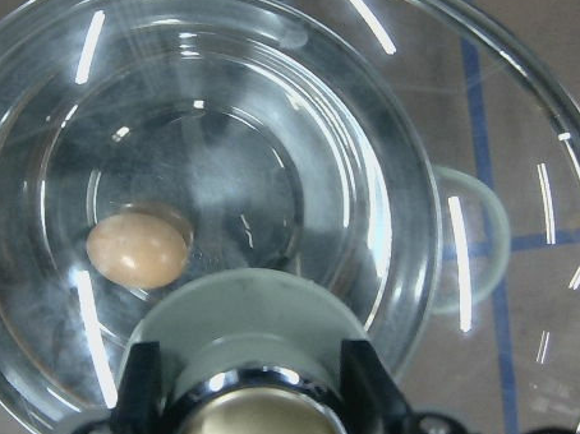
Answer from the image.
> Let me know the depth of the lid.
1: 13 cm
2: 28 cm
2
> What would you say the width of the tan egg is?
1: 8 cm
2: 5 cm
2
> Estimate the true distance between the lid @ (291, 106) and the tan egg @ (134, 249).
1: 5 cm
2: 10 cm
2
